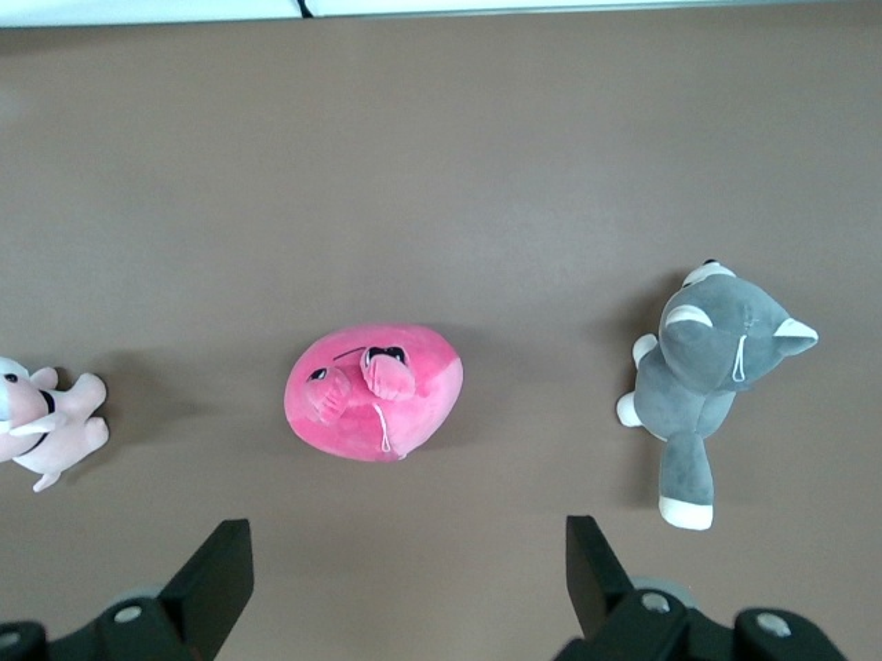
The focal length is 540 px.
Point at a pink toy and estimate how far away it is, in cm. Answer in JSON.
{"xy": [372, 391], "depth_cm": 47.7}
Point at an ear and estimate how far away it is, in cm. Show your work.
Location: (794, 336)
Edge pixels: (780, 351), (807, 325)
Size in the image = √((807 - 780)² + (351 - 325)²) = 37 px
Physical size ≈ 3.2 cm
Depth = focal length × physical size / size in the image = 540 × 3.2 / 37 = 46.7 cm
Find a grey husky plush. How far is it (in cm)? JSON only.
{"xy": [726, 333], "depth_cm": 48.6}
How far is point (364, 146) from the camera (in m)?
0.629
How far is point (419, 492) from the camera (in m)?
0.661
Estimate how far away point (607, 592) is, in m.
0.113
